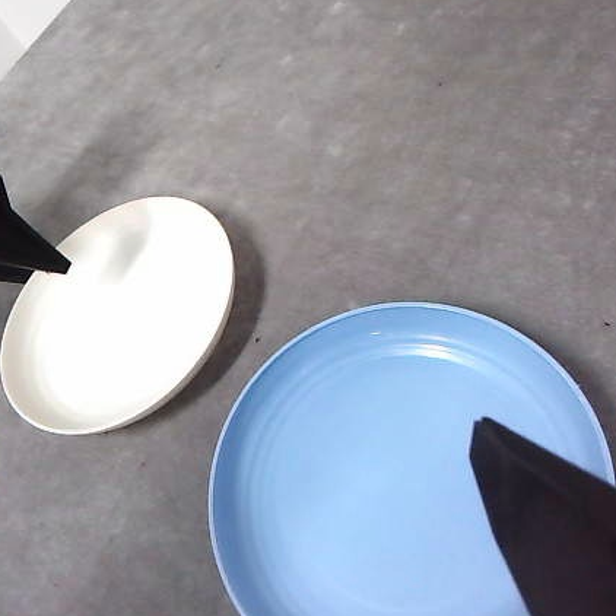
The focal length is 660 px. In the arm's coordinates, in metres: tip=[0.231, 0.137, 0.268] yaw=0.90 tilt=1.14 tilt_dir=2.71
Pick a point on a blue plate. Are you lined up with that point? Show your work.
Blue plate: at (352, 529)
Spot straight below the gripper: below the image
Error right in the image ≈ -0.048 m
Error up in the image ≈ 0.070 m
Image right, in the arm's axes = (cos(yaw), sin(yaw)) = (cos(0.90), sin(0.90)) = (0.622, 0.783)
Image up, in the arm's axes = (-sin(yaw), cos(yaw)) = (-0.783, 0.622)
Move = error right × image right + error up × image up = -0.048 × (0.622, 0.783) + 0.070 × (-0.783, 0.622) = (-0.085, 0.006) m
New position = tip + move = (0.231, 0.137) + (-0.085, 0.006) = (0.146, 0.143) m
Distance to move = √((-0.085)² + 0.006²) = 0.085 m
Lined up (within 0.02 m)? 0.085 ≥ 0.02, so no
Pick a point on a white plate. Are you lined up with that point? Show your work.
White plate: at (108, 336)
Spot straight below the gripper: below the image
Error right in the image ≈ -0.214 m
Error up in the image ≈ 0.235 m
Image right, in the arm's axes = (cos(yaw), sin(yaw)) = (cos(0.90), sin(0.90)) = (0.622, 0.783)
Image up, in the arm's axes = (-sin(yaw), cos(yaw)) = (-0.783, 0.622)
Move = error right × image right + error up × image up = -0.214 × (0.622, 0.783) + 0.235 × (-0.783, 0.622) = (-0.317, -0.021) m
New position = tip + move = (0.231, 0.137) + (-0.317, -0.021) = (-0.086, 0.116) m
Distance to move = √((-0.317)² + (-0.021)²) = 0.318 m
Lined up (within 0.02 m)? 0.318 ≥ 0.02, so no
